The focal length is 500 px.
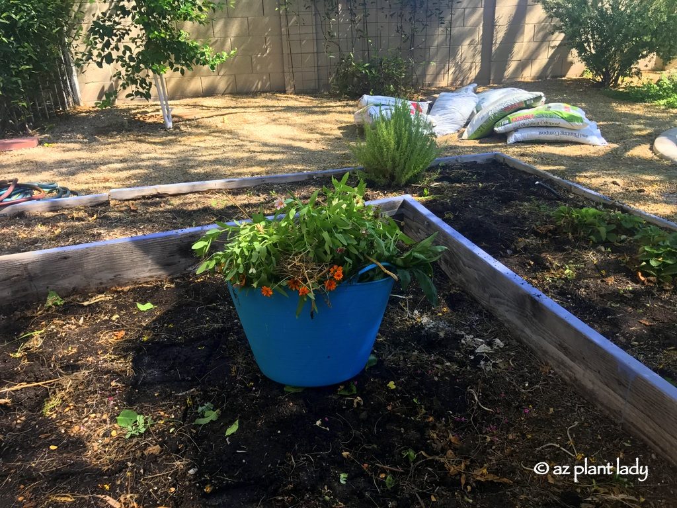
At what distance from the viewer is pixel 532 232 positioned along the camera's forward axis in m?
2.87

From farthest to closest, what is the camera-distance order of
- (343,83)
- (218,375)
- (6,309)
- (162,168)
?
(343,83)
(162,168)
(6,309)
(218,375)

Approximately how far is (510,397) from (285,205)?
106cm

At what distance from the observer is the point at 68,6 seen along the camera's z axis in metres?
6.48

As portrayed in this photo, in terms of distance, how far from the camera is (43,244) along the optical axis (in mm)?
2838

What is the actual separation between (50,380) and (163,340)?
0.43 m

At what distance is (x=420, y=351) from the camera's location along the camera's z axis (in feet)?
6.70

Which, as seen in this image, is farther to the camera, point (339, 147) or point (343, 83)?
point (343, 83)

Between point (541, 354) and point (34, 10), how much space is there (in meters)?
6.34

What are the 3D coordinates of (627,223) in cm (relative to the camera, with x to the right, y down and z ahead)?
(158, -16, 274)

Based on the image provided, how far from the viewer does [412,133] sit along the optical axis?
3566mm

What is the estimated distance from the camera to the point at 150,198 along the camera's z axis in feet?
11.9

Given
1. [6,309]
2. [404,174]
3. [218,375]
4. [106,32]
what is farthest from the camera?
[106,32]

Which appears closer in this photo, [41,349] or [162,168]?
[41,349]

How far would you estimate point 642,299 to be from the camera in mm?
2234

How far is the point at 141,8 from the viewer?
18.2 feet

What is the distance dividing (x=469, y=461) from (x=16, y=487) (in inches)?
52.5

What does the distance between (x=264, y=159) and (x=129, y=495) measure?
3856 mm

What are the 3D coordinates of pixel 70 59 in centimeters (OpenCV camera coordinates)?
(-385, -279, 719)

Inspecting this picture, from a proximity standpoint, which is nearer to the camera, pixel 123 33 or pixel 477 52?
pixel 123 33

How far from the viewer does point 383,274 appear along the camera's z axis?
1.67 meters

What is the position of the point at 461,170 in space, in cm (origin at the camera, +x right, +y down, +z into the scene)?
(99, -67, 403)

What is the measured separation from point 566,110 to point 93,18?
6.61m
